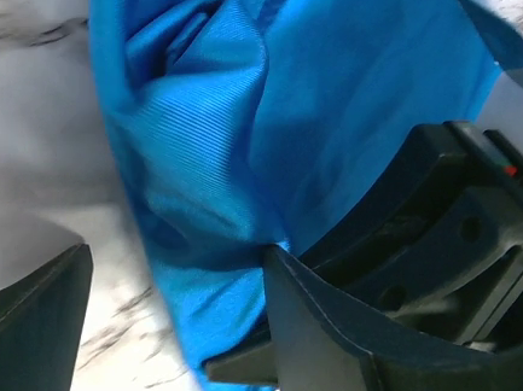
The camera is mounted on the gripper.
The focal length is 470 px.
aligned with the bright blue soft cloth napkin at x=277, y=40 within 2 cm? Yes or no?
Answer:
No.
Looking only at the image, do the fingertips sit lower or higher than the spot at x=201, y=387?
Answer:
Higher.
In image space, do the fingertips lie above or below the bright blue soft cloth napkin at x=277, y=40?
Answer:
Below.
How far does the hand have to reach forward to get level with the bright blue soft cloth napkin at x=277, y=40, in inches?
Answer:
2.0 in.
